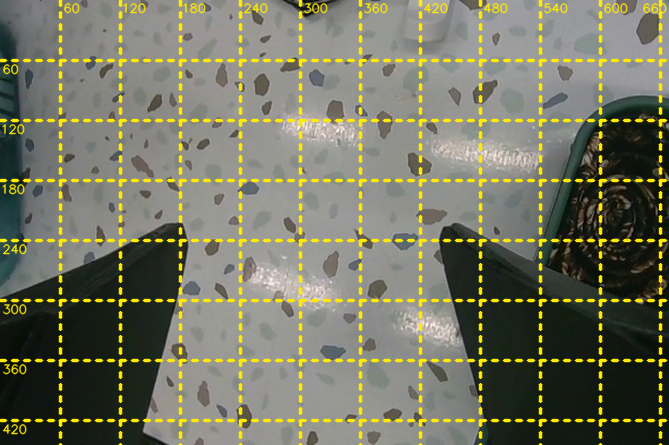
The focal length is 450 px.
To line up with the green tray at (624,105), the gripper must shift right.
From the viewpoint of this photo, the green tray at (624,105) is 0.21 m away.
